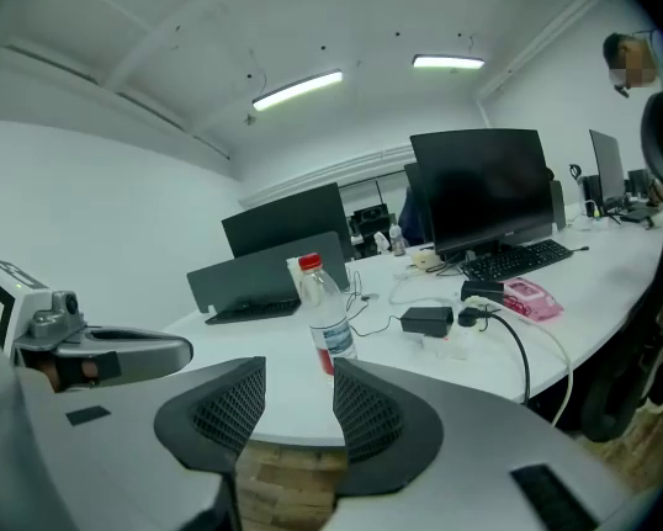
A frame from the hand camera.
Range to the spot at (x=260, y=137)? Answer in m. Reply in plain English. Estimated at 2.96 m.
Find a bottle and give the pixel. (x=328, y=317)
